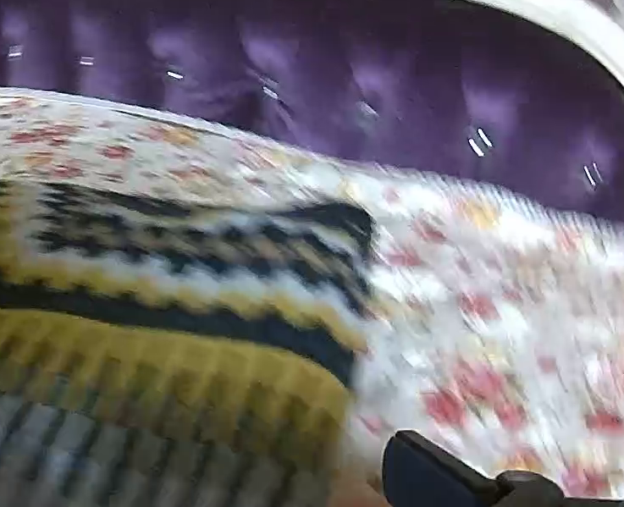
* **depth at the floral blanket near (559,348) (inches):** 13.0
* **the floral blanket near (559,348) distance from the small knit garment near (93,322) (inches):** 9.8
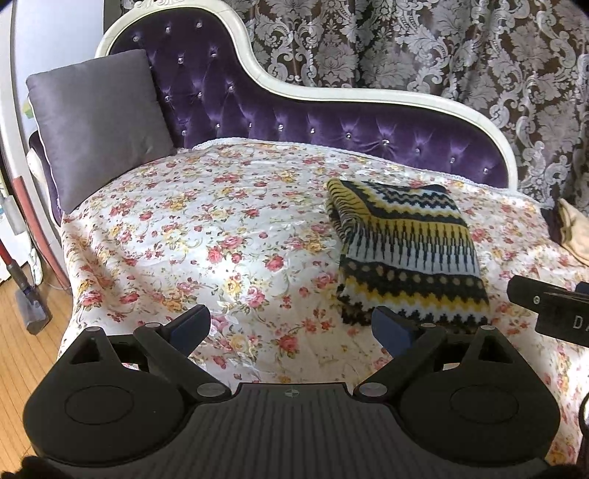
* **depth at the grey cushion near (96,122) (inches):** 17.8
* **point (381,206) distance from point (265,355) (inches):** 9.8
